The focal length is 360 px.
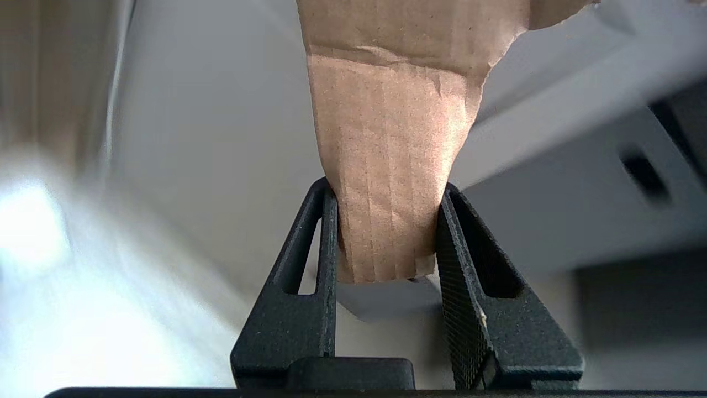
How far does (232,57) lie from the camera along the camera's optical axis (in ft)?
1.348

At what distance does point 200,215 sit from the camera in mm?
656

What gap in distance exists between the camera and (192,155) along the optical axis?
1.818ft

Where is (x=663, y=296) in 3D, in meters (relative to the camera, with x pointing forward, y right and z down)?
(0.639, 0.556, 0.166)

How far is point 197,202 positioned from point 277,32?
370mm

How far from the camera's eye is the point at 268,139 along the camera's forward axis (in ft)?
1.536

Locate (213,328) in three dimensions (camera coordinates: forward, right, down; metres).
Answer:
(0.727, -0.280, 0.253)

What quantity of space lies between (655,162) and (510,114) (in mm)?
209

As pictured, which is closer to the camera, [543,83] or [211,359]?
[543,83]

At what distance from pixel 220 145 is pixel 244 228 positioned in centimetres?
16.7

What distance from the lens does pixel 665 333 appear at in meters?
0.592

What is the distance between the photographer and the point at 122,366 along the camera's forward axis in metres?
0.617

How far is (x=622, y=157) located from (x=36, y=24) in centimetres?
70.3

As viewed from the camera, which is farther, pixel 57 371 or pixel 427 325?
pixel 427 325

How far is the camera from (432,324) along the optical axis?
1046 millimetres

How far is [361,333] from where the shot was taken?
0.894 meters

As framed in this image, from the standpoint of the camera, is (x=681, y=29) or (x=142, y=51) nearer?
(x=681, y=29)
